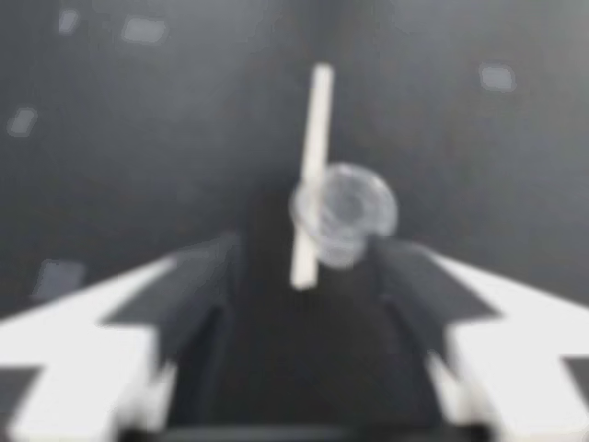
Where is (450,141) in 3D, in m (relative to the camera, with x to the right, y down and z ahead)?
(0.077, -0.043, 0.330)

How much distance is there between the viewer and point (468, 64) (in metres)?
0.362

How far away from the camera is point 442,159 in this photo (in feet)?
1.059

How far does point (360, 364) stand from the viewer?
25.6cm

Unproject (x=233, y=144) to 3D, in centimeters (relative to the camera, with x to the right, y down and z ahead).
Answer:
(-4.3, -4.0, 31.5)

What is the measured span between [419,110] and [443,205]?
65mm

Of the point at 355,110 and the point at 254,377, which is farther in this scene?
the point at 355,110

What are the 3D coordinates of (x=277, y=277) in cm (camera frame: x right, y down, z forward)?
(-1.7, 2.8, 27.5)

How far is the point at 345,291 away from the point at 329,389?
0.154 ft

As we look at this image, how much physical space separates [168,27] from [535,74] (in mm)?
227

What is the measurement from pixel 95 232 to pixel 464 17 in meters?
0.268

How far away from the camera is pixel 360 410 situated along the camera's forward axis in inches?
9.65

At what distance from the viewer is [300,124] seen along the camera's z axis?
325 millimetres

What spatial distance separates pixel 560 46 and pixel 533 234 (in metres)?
0.151

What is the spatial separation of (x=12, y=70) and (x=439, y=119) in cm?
24.2

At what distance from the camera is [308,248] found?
28.4 cm

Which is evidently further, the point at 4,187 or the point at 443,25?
the point at 443,25

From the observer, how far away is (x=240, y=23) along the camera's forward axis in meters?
0.362

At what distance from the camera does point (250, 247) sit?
0.282 m

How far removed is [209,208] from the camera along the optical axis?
0.960 feet
